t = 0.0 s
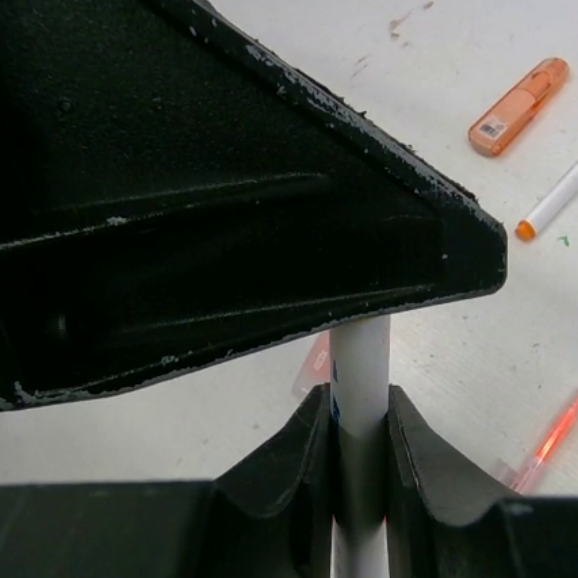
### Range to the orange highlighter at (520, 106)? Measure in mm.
352 millimeters

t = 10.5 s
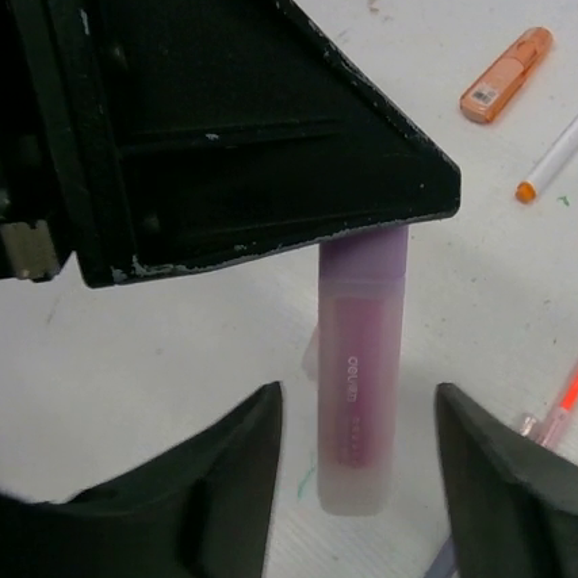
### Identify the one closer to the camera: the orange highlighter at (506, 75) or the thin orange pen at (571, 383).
the thin orange pen

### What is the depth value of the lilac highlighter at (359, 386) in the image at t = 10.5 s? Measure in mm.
148 millimeters

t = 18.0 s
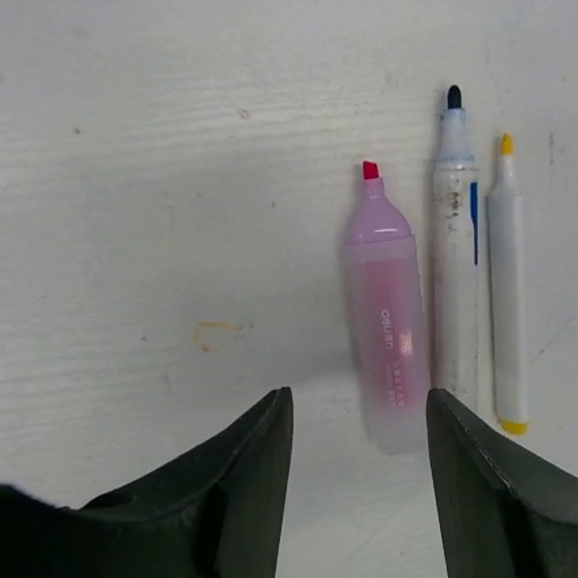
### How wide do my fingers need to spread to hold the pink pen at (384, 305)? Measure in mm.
26 millimeters

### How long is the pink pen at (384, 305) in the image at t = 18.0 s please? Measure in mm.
109 millimeters

